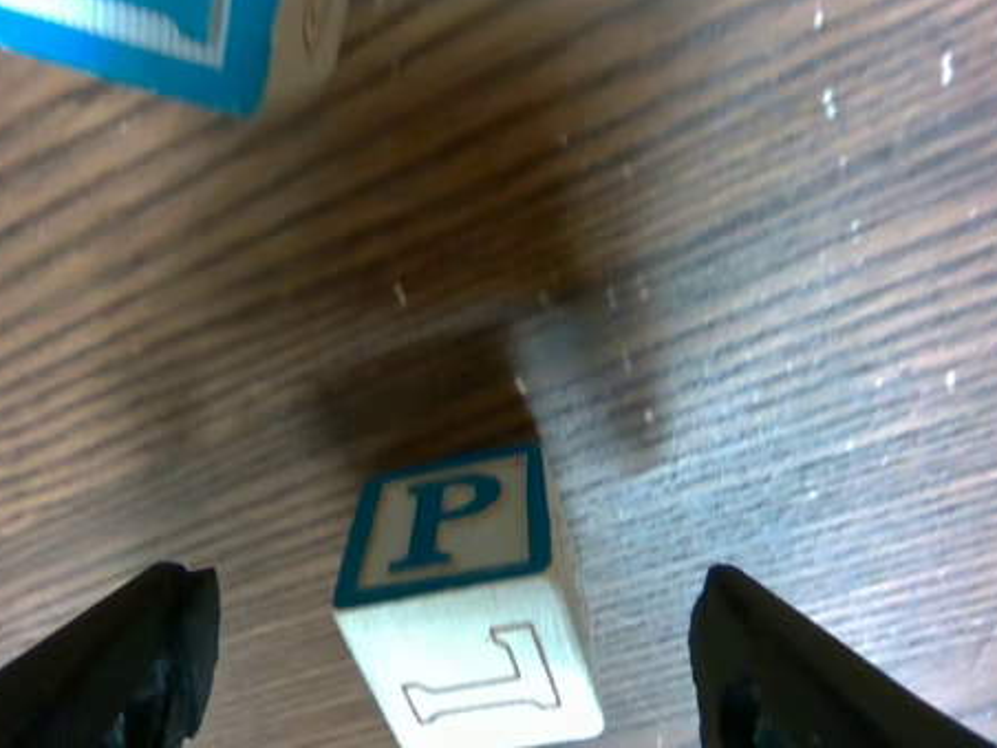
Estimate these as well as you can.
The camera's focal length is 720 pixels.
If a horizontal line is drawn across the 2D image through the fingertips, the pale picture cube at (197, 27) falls above it.
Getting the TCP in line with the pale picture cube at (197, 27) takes 1.9 cm to the left and 7.0 cm up.
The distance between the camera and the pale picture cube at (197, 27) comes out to 6.1 cm.
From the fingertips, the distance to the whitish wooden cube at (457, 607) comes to 1.3 cm.
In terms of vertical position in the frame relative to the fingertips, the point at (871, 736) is further down.
